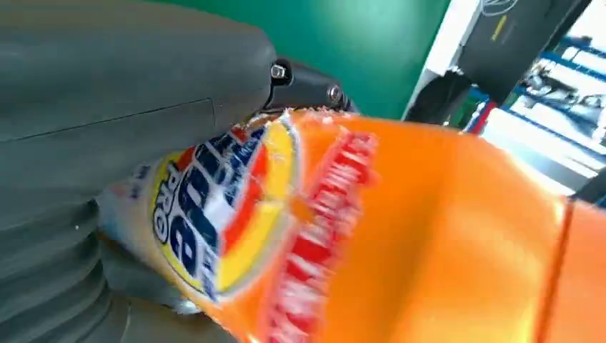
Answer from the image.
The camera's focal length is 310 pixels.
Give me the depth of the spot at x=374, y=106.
27.7 inches from the camera.
